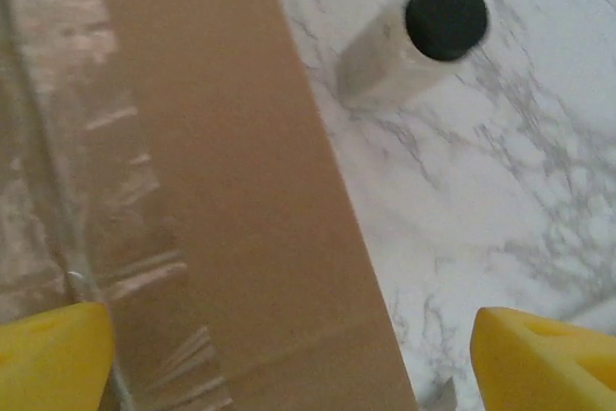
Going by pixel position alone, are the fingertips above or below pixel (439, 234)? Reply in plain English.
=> In the photo, the fingertips are below pixel (439, 234).
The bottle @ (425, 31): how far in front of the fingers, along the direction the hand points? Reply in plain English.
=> Along where the gripper points, the separation between its tips and the bottle @ (425, 31) is 6 in.
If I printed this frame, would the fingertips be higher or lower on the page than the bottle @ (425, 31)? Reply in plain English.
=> In the frame, the fingertips appear lower than the bottle @ (425, 31).
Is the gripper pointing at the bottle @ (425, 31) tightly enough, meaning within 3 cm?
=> No.
